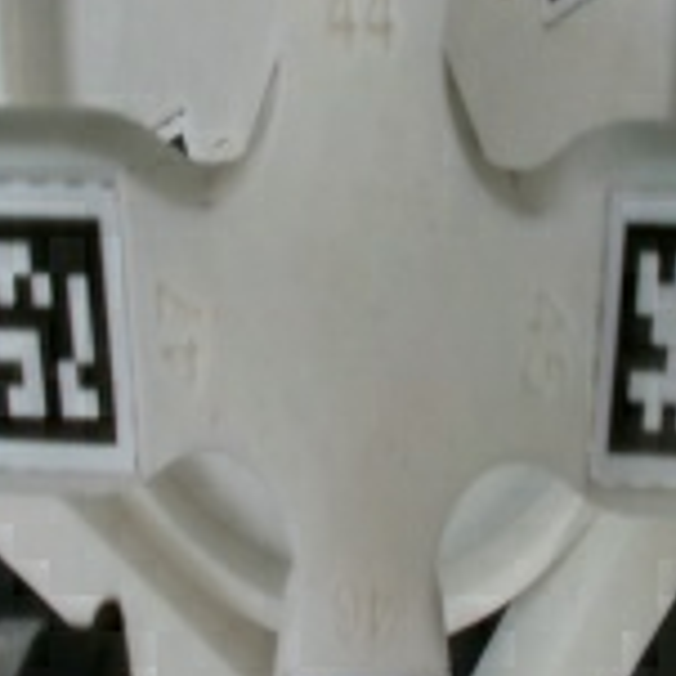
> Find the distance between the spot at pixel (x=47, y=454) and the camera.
10.8 cm
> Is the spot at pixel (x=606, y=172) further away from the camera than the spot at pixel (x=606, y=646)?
no
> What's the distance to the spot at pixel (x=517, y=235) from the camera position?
9.8 cm
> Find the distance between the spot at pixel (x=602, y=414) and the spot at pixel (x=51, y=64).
16.1 cm
